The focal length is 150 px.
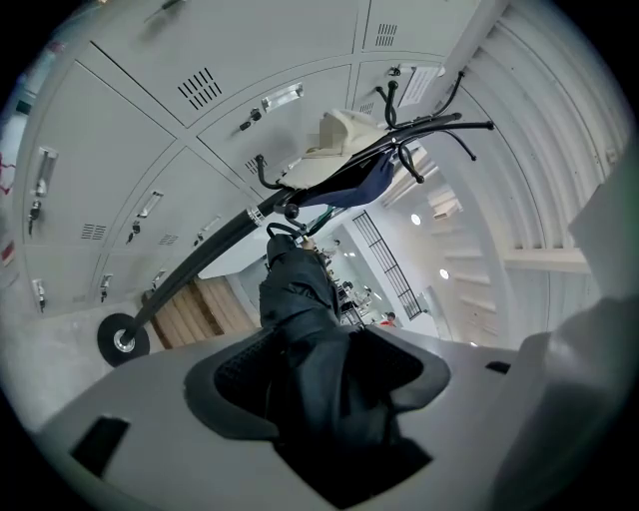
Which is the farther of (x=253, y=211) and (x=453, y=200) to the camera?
(x=453, y=200)

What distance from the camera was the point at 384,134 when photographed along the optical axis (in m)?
0.28

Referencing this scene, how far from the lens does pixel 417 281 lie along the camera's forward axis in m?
5.90

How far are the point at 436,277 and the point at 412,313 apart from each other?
199.0 cm

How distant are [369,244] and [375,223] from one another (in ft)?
2.98

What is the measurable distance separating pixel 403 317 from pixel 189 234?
765.2 centimetres

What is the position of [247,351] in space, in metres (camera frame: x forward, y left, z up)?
(0.061, 0.034, -0.046)

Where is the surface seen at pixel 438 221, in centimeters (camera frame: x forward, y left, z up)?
(431.4, -412.4, 119.6)

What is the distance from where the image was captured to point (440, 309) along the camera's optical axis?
5418mm

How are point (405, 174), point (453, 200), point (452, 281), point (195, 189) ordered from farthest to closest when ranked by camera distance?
1. point (452, 281)
2. point (405, 174)
3. point (453, 200)
4. point (195, 189)

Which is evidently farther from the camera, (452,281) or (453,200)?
(452,281)

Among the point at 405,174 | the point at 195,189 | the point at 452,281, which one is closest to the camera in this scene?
the point at 195,189

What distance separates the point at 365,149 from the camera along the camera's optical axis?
27.7 centimetres

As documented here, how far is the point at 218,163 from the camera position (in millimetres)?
325

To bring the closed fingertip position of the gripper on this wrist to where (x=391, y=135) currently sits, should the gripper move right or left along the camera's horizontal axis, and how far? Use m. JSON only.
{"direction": "right", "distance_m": 0.165}

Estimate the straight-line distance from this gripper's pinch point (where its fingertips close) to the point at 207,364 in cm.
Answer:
8.5

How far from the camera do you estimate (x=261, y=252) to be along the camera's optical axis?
3.866 ft

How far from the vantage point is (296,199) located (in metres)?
0.29

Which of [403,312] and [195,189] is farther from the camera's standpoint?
[403,312]

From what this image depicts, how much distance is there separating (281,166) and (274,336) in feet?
1.89

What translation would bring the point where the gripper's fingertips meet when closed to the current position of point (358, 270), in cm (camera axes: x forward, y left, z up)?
(581.1, -160.5, -56.2)

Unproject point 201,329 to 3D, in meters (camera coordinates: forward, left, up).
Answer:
(0.787, 0.777, -0.492)

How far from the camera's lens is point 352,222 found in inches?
233.12

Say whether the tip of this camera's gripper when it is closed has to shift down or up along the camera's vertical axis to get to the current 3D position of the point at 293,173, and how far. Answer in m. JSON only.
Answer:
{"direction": "up", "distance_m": 0.221}

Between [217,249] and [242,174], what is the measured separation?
277 mm

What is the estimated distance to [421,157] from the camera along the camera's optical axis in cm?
324.8

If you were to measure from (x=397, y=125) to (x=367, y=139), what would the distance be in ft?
0.39
